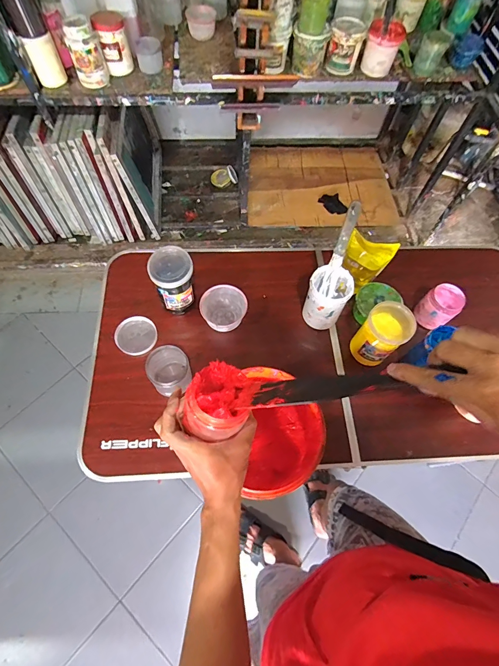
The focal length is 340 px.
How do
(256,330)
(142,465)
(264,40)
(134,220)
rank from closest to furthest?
(142,465) < (256,330) < (264,40) < (134,220)

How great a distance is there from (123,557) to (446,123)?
2346 mm

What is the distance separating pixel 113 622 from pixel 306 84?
1961 millimetres

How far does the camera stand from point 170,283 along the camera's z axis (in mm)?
780

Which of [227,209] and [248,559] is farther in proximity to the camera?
[227,209]

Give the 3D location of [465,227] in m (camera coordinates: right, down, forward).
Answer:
(1.146, -0.561, 1.796)

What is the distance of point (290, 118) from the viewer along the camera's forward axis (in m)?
2.001

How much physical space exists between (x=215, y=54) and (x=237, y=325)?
1.116 metres

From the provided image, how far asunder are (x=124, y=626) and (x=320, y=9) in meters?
2.100

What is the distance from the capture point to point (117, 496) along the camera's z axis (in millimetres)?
1273

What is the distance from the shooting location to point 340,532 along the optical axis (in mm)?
705

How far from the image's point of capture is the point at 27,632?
1.105m

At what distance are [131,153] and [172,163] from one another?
44.9cm

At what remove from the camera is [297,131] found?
205.5cm

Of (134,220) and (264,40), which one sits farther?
(134,220)

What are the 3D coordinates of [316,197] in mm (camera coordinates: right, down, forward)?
(369, -745, 1856)

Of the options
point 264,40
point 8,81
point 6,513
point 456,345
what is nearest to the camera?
point 456,345

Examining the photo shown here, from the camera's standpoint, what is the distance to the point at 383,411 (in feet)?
2.548

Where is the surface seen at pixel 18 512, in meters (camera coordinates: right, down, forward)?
(-0.863, 0.669, 1.266)

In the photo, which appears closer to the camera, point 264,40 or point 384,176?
point 264,40

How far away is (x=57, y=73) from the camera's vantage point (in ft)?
3.663

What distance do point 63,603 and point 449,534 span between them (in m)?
1.419

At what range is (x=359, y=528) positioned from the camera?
2.121ft
